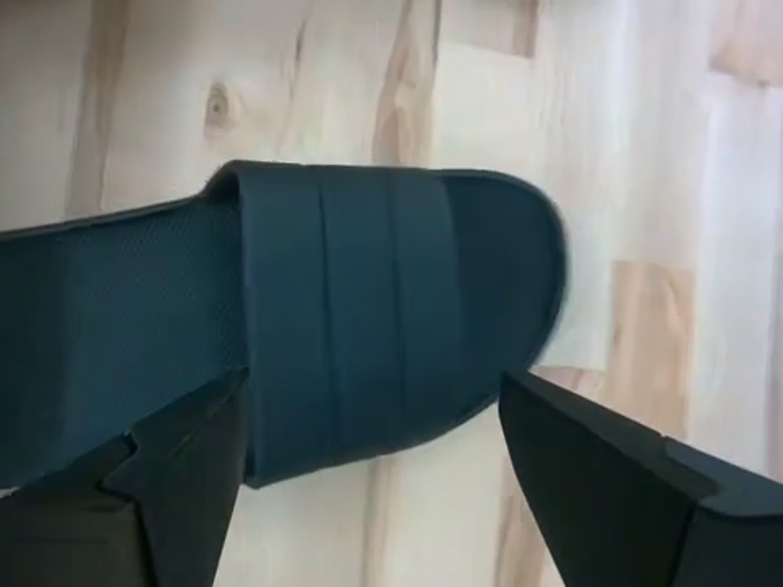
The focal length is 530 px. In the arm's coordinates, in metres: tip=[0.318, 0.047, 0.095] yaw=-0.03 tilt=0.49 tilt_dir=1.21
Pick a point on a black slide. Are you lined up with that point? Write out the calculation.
Black slide: pixel (354, 279)
Where the gripper would land: (343, 382)
Offset right in the picture ≈ 0.003 m
Offset up in the picture ≈ 0.029 m
Picture right, in the arm's axes = (cos(yaw), sin(yaw)) = (cos(-0.03), sin(-0.03)) = (1.000, -0.030)
Picture up, in the arm's axes = (-sin(yaw), cos(yaw)) = (0.030, 1.000)
Move = offset right · picture right + offset up · picture up = 0.003 · (1.000, -0.030) + 0.029 · (0.030, 1.000) = (0.004, 0.029) m
New position = tip + move = (0.318, 0.047) + (0.004, 0.029) = (0.322, 0.076) m
Distance to move = √(0.004² + 0.029²) = 0.029 m
Lined up (within 0.02 m)? 0.029 ≥ 0.02, so no
